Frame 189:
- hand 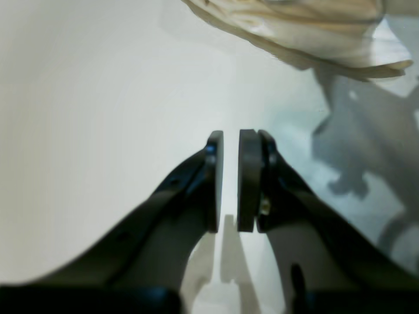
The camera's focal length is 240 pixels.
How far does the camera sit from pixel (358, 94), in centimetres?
20.2 centimetres
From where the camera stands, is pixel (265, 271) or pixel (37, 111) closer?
Pixel (265, 271)
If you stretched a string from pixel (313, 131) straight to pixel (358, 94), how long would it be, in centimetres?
6.0 centimetres
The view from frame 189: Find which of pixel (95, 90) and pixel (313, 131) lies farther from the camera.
Pixel (95, 90)
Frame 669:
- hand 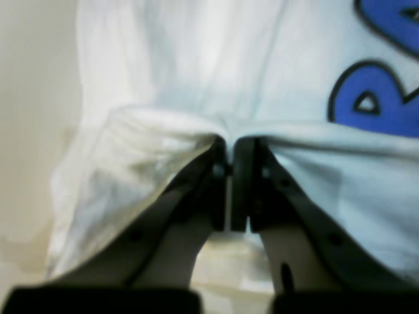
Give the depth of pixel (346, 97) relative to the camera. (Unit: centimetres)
12.0 centimetres
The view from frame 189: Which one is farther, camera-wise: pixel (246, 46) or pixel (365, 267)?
Pixel (246, 46)
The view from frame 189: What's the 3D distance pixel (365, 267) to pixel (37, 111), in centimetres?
25.6 centimetres
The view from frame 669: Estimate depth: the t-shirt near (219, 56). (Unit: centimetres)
12.5 centimetres
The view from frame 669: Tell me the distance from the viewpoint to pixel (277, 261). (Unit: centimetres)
8.4 centimetres
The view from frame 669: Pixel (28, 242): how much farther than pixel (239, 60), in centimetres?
3.3 centimetres
